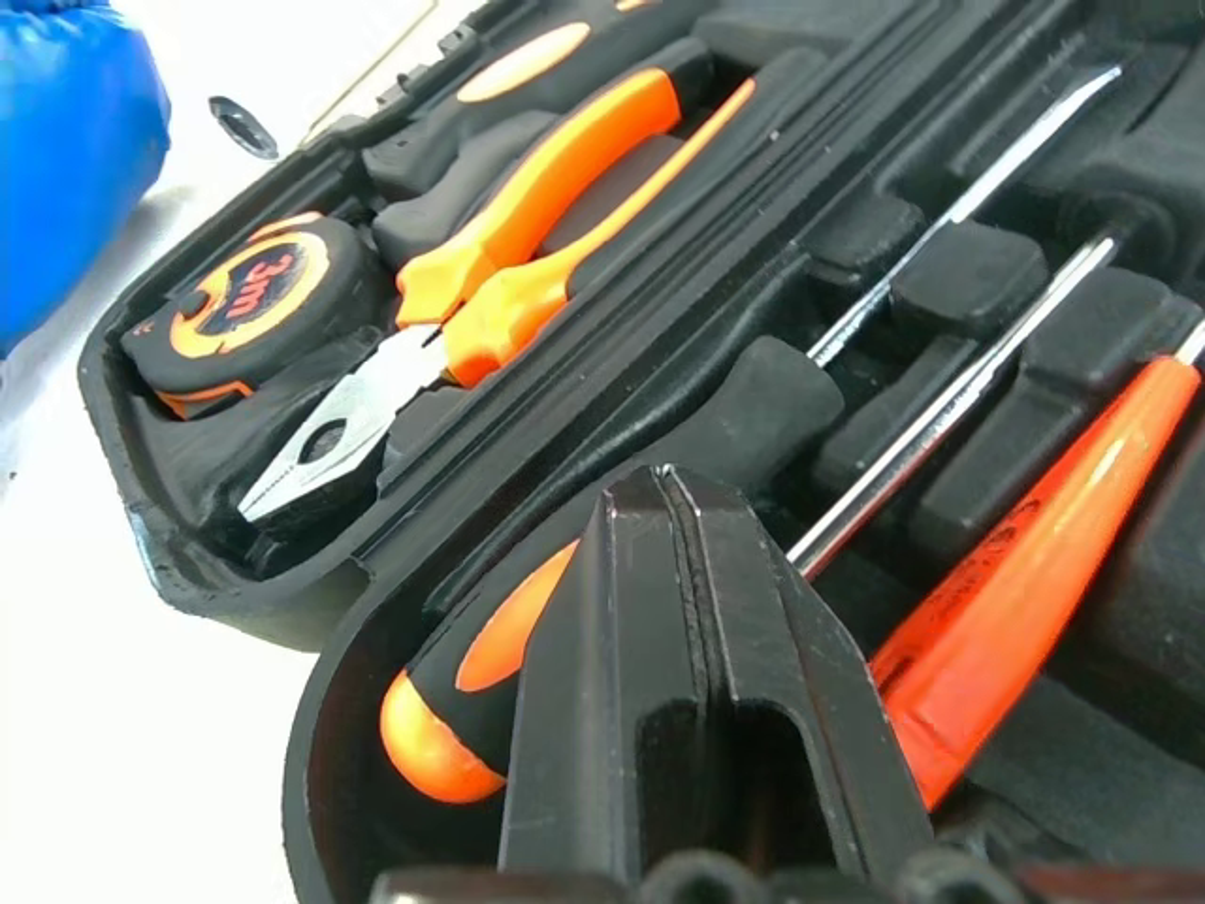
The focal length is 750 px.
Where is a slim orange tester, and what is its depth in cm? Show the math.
Location: (1030, 588)
Opposite edges: (990, 534), (1080, 602)
Span in the image = sqrt((1080 - 990)^2 + (602 - 534)^2) = 113 px
True span ≈ 1.1 cm
Distance from the camera = focal length * true span / span in the image = 750 * 1.1 / 113 = 7.3 cm
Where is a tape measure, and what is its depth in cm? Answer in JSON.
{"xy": [234, 302], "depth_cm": 15.9}
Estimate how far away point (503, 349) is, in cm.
12.1
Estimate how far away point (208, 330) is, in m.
0.156
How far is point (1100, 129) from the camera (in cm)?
11.9
